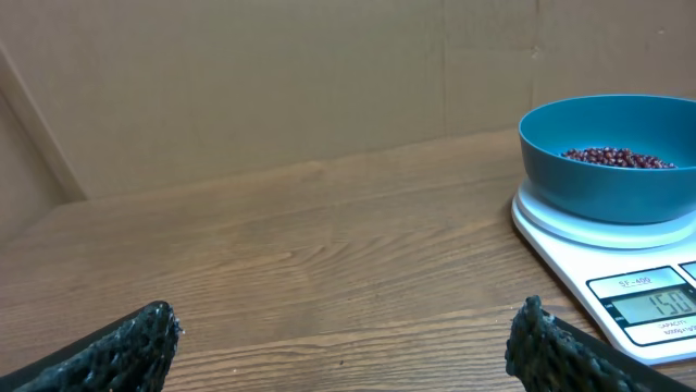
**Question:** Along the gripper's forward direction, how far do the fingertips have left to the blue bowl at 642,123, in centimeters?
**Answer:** Something like 28.4 centimeters.

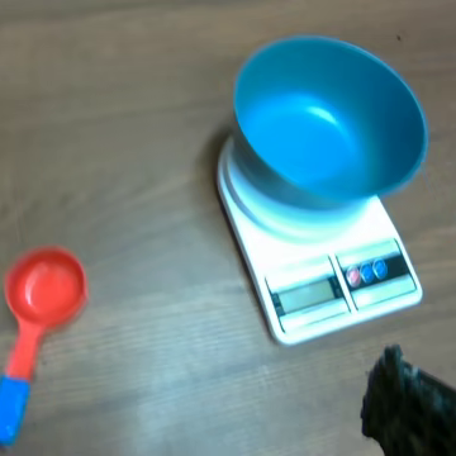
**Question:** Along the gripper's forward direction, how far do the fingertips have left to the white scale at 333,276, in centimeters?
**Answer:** Something like 24.3 centimeters.

